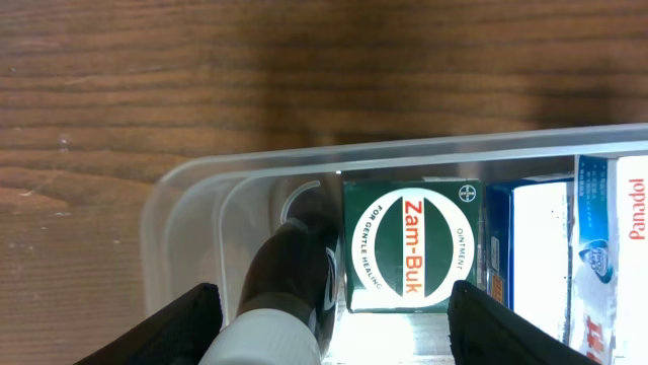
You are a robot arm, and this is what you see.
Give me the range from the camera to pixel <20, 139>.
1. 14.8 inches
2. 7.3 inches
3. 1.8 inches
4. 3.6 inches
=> 2
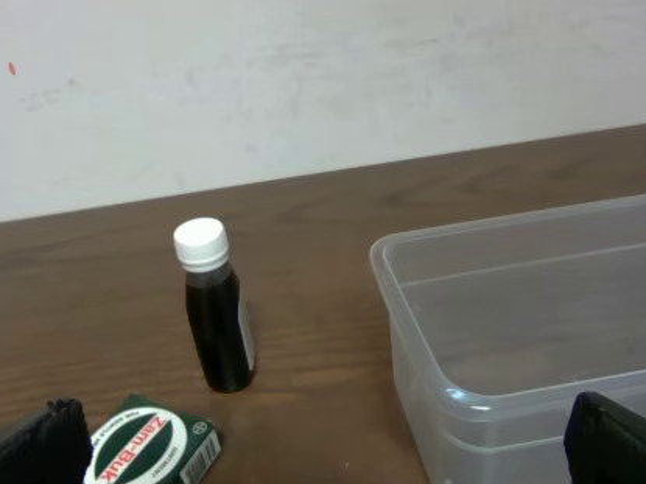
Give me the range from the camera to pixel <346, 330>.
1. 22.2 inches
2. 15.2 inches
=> 2
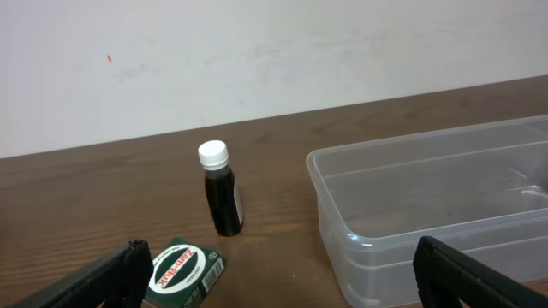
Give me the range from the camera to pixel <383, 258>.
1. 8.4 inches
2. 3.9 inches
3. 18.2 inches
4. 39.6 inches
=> 1
